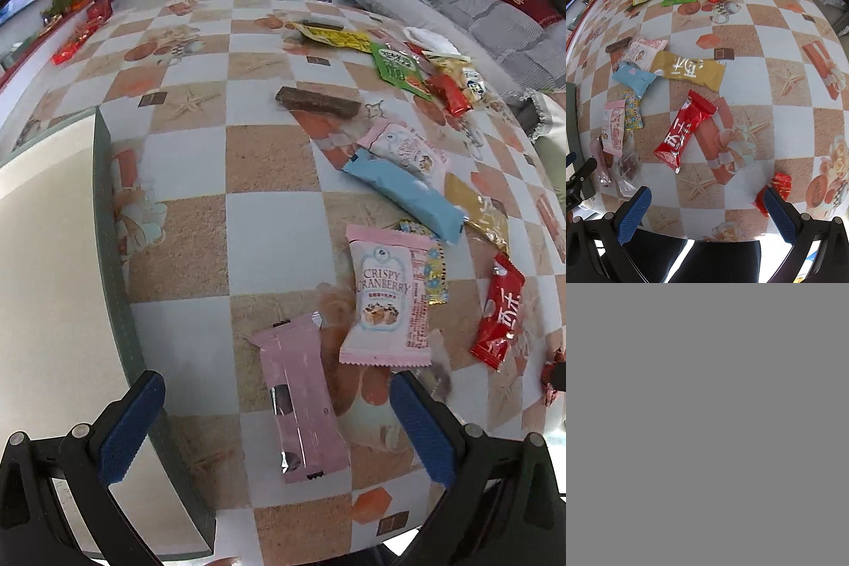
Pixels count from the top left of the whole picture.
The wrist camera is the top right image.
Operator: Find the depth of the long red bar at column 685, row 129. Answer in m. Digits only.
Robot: 0.170
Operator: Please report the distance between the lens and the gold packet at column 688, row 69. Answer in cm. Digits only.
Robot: 17.5
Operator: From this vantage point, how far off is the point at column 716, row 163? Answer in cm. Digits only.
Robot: 17.9
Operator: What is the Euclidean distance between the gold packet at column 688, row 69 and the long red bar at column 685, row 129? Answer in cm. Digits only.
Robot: 8.9
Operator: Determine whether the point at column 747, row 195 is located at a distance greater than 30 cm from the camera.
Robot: No.
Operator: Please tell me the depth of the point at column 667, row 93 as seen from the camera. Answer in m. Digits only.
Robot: 0.183
